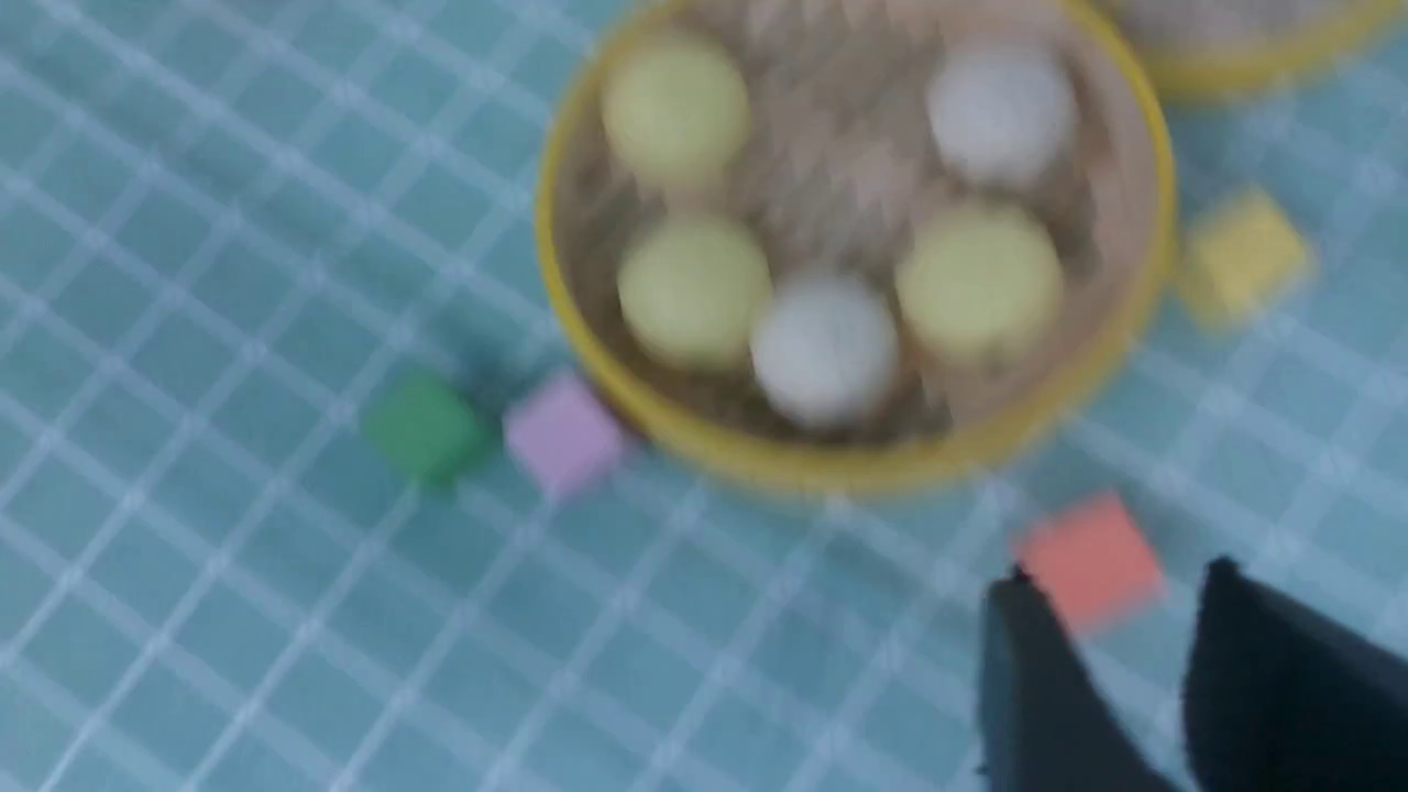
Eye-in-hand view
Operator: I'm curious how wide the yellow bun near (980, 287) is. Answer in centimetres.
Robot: ~5.9 cm.
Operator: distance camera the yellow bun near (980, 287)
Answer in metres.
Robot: ~0.366 m.
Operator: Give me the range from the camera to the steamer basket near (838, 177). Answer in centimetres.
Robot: ~41.5 cm.
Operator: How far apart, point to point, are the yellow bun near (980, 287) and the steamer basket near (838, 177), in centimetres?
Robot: ~8.5 cm.
